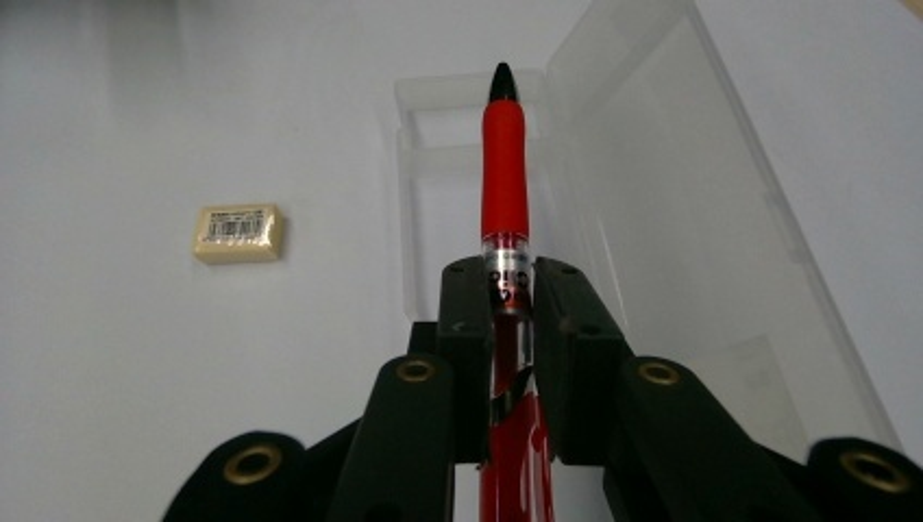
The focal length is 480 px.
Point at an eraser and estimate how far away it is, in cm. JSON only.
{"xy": [238, 229], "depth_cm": 19.6}
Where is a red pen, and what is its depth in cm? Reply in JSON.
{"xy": [517, 468], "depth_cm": 8.1}
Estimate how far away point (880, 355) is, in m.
0.184
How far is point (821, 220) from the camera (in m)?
0.209
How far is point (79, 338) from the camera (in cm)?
19.1
